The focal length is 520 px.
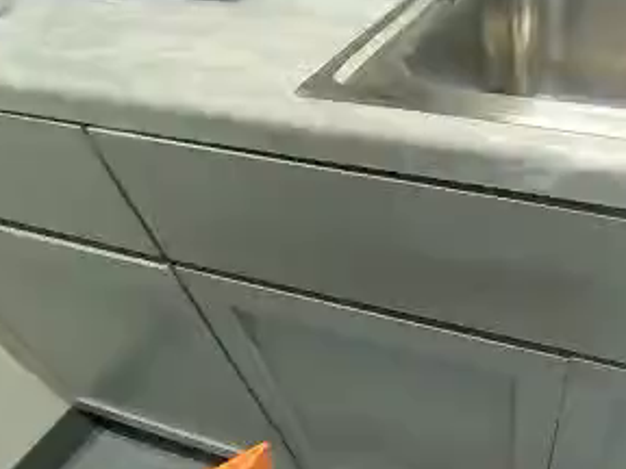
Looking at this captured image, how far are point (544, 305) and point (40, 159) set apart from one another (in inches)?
20.11

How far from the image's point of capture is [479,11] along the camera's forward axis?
2.008 ft

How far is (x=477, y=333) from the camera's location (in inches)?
18.66

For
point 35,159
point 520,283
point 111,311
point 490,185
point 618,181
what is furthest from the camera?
point 111,311

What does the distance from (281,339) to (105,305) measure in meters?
0.288

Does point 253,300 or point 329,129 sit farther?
point 253,300

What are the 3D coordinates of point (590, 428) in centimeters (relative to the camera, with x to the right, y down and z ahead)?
(28.4, 20.1, 47.7)

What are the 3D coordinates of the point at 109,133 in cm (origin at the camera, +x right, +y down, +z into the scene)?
(-16.4, -8.0, 54.0)

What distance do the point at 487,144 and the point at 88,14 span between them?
0.497 meters

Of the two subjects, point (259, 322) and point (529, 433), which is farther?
point (259, 322)

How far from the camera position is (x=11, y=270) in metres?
0.886

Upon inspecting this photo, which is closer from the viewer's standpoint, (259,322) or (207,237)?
(207,237)

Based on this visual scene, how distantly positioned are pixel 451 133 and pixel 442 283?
0.452 feet

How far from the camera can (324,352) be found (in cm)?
62.4

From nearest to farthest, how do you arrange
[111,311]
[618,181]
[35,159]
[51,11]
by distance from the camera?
[618,181]
[35,159]
[51,11]
[111,311]

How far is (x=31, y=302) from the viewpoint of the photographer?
95.1 cm

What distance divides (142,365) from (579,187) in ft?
2.601

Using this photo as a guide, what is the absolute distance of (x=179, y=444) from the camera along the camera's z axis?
1271 millimetres

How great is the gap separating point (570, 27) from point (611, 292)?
48.5 centimetres

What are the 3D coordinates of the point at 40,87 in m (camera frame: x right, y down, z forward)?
(-0.221, -0.117, 0.563)

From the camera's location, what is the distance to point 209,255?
595mm

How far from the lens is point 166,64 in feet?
1.776

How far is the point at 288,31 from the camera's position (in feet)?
1.838
